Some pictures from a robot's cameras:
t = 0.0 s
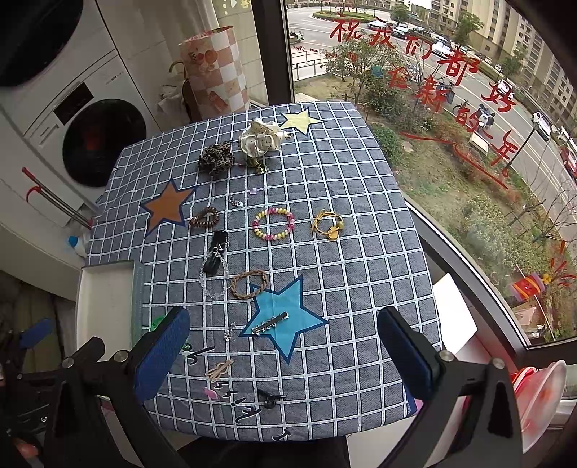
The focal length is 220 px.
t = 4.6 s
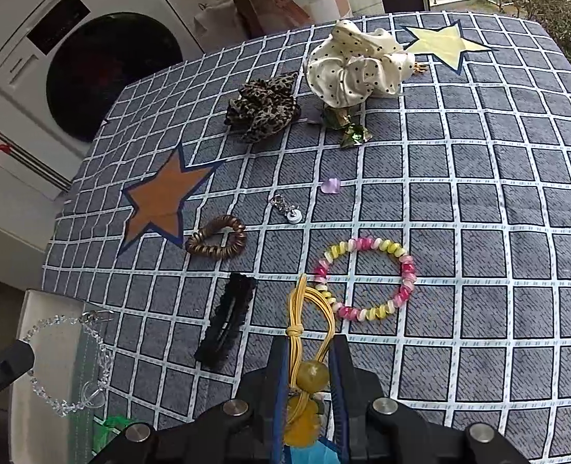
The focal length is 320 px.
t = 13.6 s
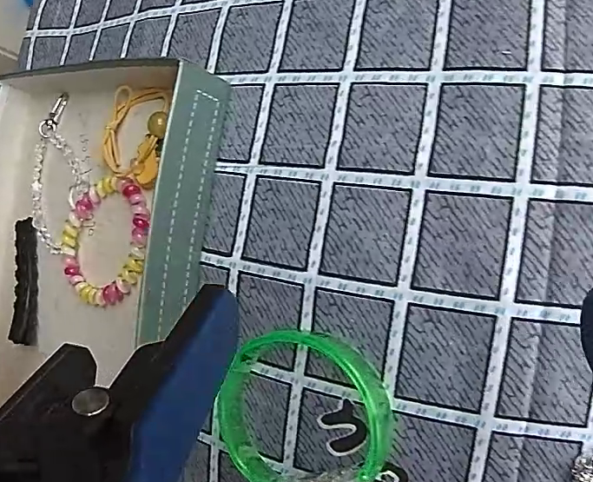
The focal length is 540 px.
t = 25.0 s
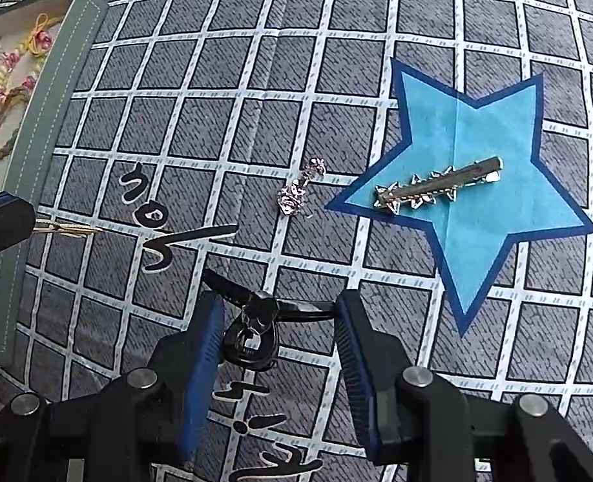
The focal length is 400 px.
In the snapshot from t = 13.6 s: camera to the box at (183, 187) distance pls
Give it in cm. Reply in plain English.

23.6cm or so.

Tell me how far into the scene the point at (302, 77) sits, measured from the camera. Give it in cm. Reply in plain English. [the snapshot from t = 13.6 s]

Somewhere near 23.4cm.

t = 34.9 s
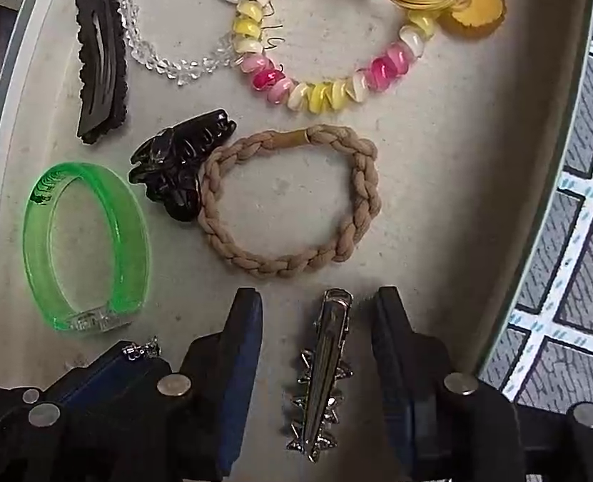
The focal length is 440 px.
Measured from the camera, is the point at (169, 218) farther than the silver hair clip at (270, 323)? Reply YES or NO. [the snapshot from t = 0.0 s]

YES

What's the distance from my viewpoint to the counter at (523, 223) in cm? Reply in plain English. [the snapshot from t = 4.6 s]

Its depth is about 19.6cm.

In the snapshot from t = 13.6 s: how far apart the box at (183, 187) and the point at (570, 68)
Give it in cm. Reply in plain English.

They're about 17.0cm apart.

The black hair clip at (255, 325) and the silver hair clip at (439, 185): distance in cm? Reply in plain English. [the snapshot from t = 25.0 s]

10.7cm or so.

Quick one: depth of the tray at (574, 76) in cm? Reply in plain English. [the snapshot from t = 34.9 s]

Somewhere near 7.8cm.

